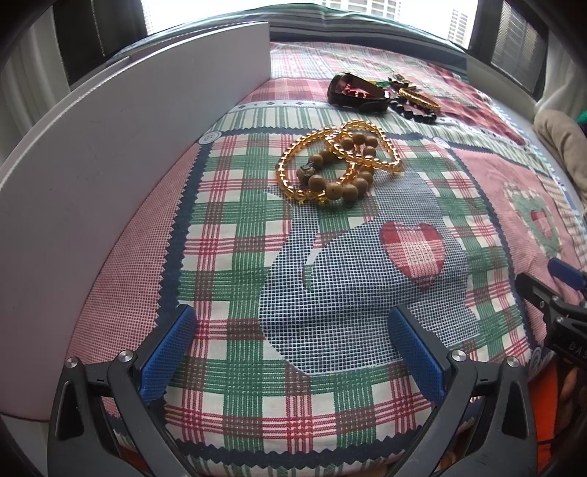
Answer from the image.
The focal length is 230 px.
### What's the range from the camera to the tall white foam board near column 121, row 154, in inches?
4.4 in

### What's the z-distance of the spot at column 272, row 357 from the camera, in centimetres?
9.2 cm

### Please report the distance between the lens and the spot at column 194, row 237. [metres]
0.130 m

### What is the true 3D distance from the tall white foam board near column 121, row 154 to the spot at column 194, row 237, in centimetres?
8.1 cm

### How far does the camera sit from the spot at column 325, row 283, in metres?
0.112 m

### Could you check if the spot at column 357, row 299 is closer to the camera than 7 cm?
Nope

